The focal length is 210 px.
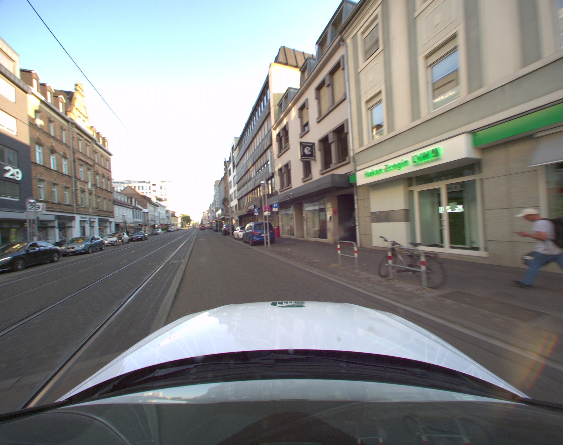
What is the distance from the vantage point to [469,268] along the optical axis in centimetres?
563

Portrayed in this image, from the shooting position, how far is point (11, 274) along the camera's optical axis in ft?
30.1

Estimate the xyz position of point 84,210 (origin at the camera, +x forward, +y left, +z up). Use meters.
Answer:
(30.39, 29.05, 1.60)

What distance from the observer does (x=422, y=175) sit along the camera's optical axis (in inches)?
354

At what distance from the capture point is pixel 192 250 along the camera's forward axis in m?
12.5

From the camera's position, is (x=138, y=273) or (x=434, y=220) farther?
(x=434, y=220)

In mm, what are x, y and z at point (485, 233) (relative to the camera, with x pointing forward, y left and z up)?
(6101, -5784, -359)

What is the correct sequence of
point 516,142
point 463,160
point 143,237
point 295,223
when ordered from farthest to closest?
1. point 143,237
2. point 295,223
3. point 463,160
4. point 516,142

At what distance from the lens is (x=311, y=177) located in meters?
15.1

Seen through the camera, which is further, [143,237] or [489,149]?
[143,237]

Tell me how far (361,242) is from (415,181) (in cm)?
371

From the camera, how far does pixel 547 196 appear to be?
5304mm

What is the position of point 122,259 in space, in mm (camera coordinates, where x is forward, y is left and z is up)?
(10830, 8384, -1957)

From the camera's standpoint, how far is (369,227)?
1027 cm

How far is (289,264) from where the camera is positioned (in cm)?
784

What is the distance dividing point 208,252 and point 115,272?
4.95m

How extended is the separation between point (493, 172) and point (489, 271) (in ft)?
8.91

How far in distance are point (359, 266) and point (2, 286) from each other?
11.2 metres

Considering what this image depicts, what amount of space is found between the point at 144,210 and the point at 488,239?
80.8m

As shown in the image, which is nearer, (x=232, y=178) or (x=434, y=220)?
(x=434, y=220)

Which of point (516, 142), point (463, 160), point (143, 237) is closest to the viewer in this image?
point (516, 142)

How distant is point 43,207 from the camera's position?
20749 millimetres

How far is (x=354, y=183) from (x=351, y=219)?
11.0 feet
